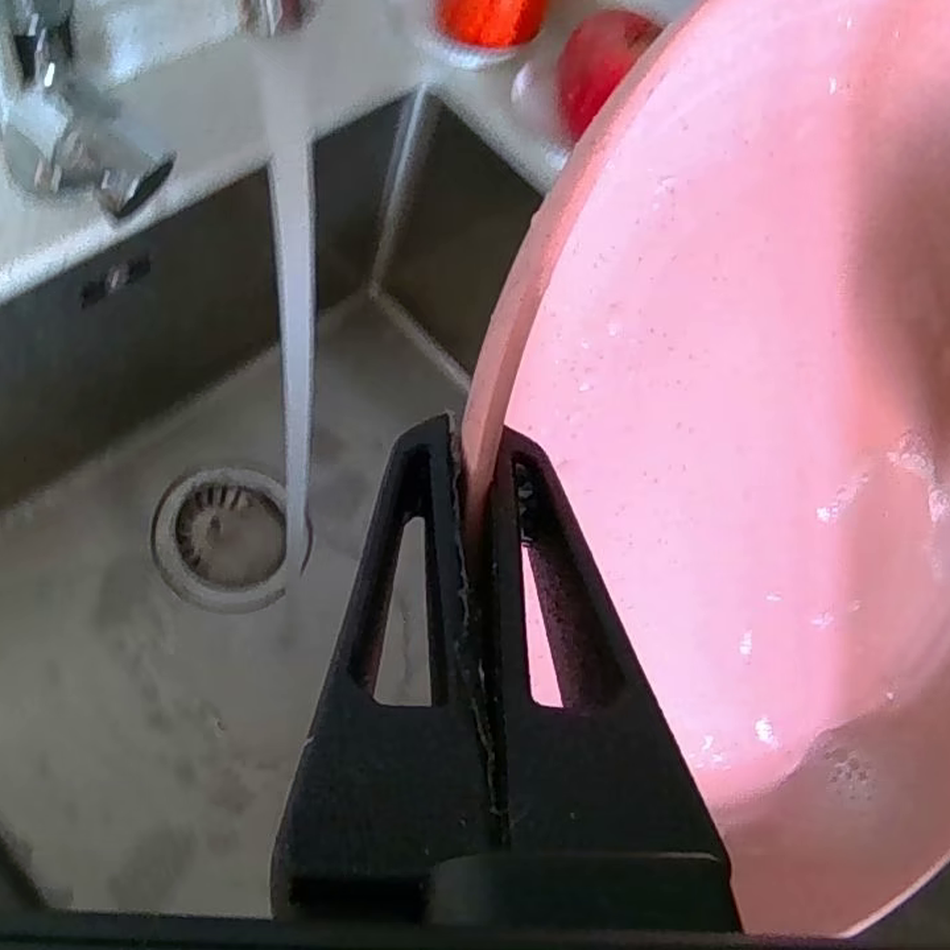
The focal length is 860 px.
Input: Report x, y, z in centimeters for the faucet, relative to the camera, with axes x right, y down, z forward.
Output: (-14.3, -16.3, 40.6)
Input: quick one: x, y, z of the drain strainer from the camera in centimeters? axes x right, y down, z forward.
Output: (-12.0, 3.6, 64.4)
